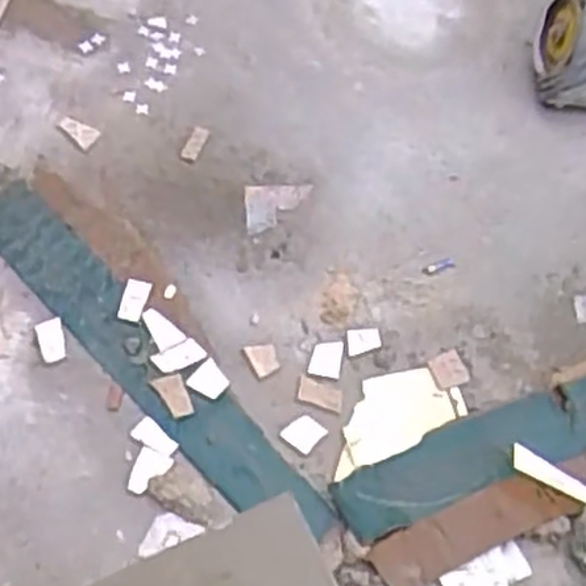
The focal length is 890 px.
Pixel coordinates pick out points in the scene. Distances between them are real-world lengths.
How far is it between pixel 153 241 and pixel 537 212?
52.8cm

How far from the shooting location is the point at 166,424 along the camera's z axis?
1014 mm

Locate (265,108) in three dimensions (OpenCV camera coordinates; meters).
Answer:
(-0.039, -0.261, 1.313)

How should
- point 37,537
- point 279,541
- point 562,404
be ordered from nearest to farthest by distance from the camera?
point 279,541, point 37,537, point 562,404

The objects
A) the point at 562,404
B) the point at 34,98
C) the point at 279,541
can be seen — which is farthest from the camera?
the point at 34,98

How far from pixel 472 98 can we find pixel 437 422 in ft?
1.689

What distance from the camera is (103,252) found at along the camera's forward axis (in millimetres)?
1135

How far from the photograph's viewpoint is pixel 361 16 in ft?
4.717

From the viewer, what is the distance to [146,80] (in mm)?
1319

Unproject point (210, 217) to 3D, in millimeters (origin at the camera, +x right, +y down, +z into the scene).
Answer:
(-108, -96, 1180)

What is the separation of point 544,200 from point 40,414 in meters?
0.736

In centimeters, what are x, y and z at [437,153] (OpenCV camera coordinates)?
(20.2, -19.2, 126.9)

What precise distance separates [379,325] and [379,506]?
23.7 cm

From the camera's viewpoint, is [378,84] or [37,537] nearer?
[37,537]

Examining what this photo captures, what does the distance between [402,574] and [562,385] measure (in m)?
0.314

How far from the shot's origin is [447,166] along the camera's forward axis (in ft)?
4.125

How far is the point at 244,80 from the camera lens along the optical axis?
1.342m

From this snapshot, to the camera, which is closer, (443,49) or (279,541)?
(279,541)

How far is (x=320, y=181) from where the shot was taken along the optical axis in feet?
3.986

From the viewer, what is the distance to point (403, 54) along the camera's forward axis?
1403 mm

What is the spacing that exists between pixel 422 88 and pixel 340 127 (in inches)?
5.68

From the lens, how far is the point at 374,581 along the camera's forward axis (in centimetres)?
93.3

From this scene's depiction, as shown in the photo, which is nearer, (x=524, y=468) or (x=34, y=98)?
(x=524, y=468)
